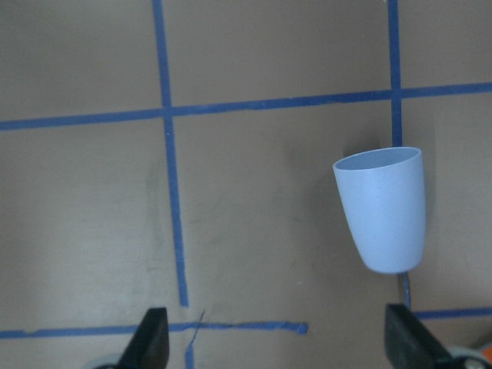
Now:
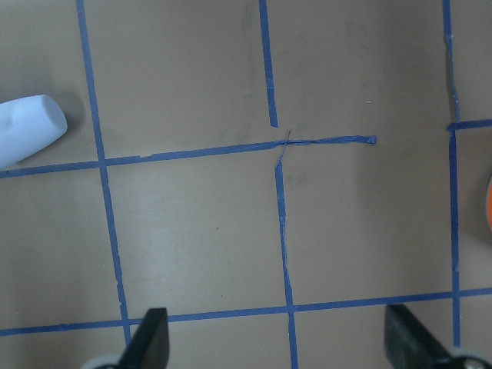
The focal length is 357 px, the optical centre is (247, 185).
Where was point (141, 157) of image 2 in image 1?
[26, 332]
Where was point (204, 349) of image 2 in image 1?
out of view
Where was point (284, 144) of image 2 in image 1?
[196, 328]
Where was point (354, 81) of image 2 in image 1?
[281, 259]
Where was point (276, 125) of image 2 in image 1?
[186, 304]
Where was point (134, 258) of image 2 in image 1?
out of view
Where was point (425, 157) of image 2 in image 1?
[368, 350]
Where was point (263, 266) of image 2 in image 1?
out of view
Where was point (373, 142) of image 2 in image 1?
[304, 331]
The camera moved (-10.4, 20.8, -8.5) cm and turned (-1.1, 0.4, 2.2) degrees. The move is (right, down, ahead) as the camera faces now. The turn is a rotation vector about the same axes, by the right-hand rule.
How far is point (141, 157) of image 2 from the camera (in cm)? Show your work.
In image 1: (26, 332)
Lens distortion: small
Without the rotation = (26, 332) rotated by (1.1, -0.4, -2.2) degrees = (30, 333)
Disparity in y = 333 - 157 = 176 px
Pixels from centre = 333 - 185 = 148 px
Depth = (focal length × move down - pixels from centre × move ahead) / disparity = (357 × 20.8 - 148 × (-8.5)) / 176 = (7425.6 - (-1258)) / 176 = 8683.6 / 176 = 49.3 cm
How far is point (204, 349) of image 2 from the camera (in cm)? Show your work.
In image 1: out of view, so can't triangulate
Depth by eye ≈ 52.7 cm
